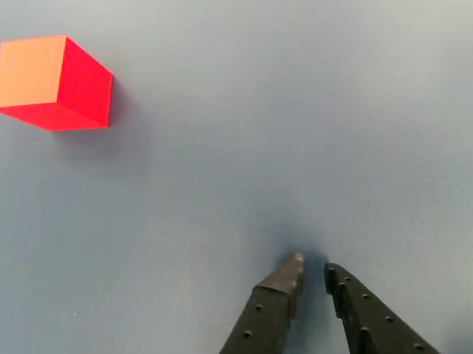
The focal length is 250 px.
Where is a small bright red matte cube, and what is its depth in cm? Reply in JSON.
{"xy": [51, 85], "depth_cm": 11.4}
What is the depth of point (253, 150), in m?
0.136
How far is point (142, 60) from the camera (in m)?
0.147
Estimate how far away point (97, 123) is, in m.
0.136
